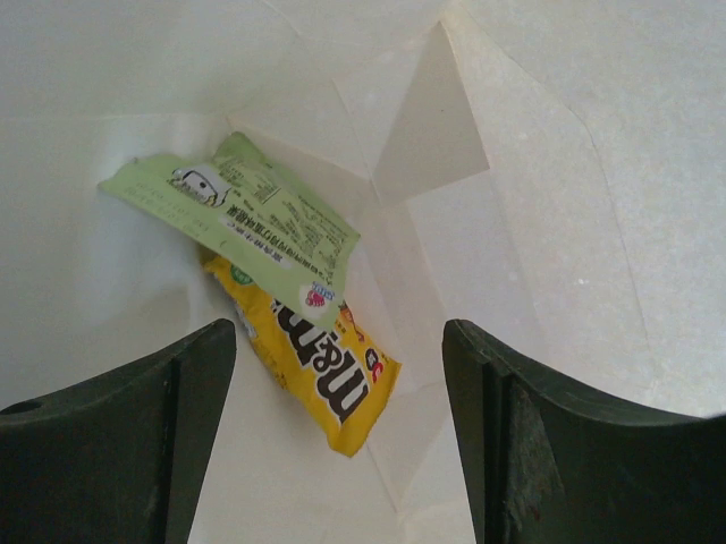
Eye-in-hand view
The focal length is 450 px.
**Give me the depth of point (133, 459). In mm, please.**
Estimated at 79 mm.

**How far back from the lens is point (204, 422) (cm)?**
Depth: 11.8 cm.

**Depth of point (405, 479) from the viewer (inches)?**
That's 12.5 in.

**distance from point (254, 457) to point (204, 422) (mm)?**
Estimated: 97 mm.

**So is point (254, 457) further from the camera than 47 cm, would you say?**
nope

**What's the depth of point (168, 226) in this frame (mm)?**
Point (168, 226) sits about 185 mm away.

